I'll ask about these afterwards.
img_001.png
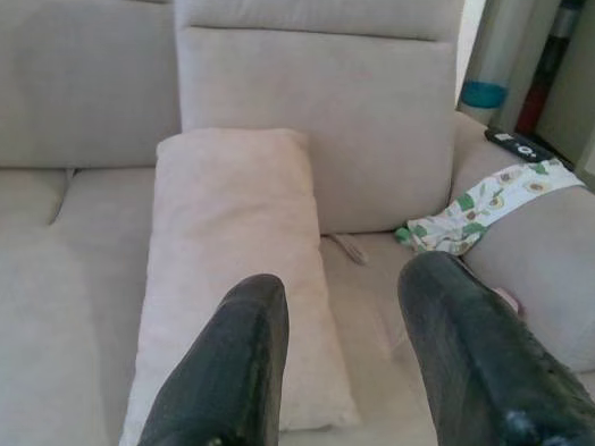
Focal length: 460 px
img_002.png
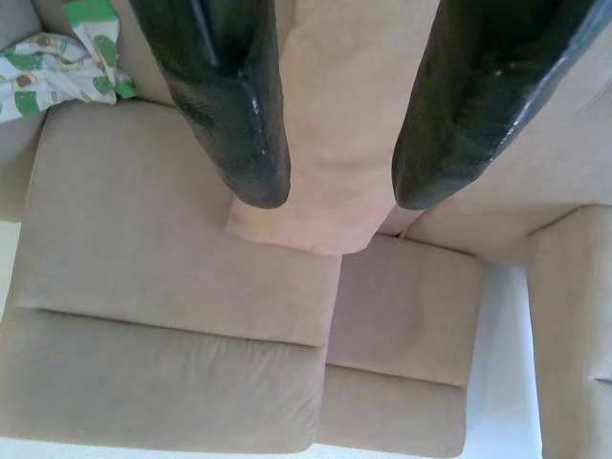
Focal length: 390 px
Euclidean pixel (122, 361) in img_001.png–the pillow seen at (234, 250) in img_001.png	8.8 in
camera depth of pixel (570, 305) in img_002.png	31.9 in
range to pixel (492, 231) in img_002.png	33.7 in
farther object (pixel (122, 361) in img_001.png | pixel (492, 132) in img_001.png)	pixel (492, 132) in img_001.png
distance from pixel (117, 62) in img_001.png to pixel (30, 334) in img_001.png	26.9 in
